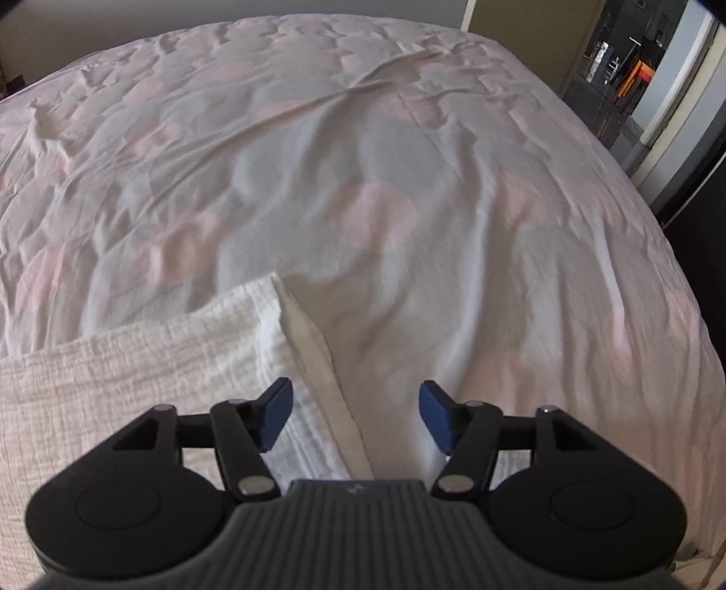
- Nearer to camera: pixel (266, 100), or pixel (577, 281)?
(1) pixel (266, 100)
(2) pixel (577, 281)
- (2) pixel (577, 281)
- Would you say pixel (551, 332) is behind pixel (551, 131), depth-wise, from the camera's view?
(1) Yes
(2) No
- (2) No
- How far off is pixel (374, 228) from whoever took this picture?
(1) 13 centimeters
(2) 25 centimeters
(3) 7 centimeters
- (2) 25 centimeters
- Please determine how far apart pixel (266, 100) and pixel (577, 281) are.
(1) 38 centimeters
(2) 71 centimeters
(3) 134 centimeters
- (1) 38 centimeters
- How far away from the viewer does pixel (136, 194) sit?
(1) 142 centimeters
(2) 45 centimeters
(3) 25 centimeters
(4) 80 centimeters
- (3) 25 centimeters
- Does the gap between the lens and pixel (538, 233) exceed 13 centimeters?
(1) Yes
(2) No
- (1) Yes
